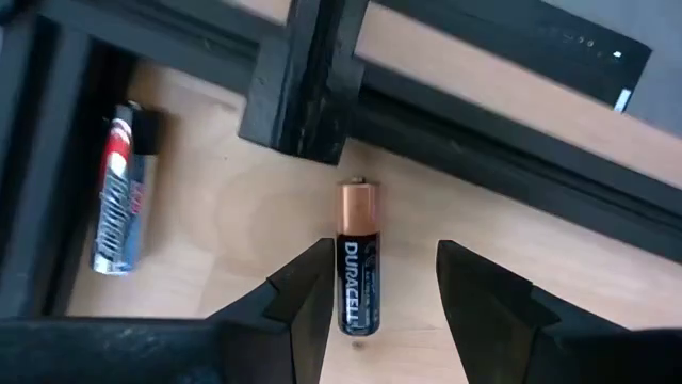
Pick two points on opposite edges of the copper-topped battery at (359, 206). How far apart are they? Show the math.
Physical size ≈ 1.2 cm
Endpoints: (338, 206), (377, 206)
Size in the image = 377 - 338 = 39 px
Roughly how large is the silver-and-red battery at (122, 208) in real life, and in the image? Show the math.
Physical size ≈ 5.1 cm
Endpoints: (113, 274), (137, 105)
Size in the image = √((137 - 113)² + (274 - 105)²) = 171 px
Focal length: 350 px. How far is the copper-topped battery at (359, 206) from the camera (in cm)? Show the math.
Distance = focal length · physical size / size in the image = 350 · 1.2 / 39 = 10.8 cm
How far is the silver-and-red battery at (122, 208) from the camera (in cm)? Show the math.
Distance = focal length · physical size / size in the image = 350 · 5.1 / 171 = 10.4 cm
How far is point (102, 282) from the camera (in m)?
0.117
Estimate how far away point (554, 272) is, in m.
0.125
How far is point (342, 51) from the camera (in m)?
0.083
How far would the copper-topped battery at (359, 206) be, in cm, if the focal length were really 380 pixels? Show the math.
Distance = focal length · physical size / size in the image = 380 · 1.2 / 39 = 11.7 cm
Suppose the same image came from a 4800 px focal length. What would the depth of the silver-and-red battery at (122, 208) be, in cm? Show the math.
Distance = focal length · physical size / size in the image = 4800 · 5.1 / 171 = 143.2 cm
